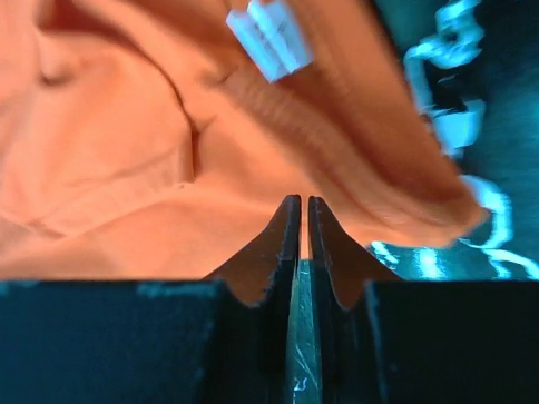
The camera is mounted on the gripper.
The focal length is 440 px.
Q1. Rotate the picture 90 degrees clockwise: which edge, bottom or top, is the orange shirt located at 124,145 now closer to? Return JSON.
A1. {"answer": "top"}

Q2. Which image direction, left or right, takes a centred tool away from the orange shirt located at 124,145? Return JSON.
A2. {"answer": "right"}

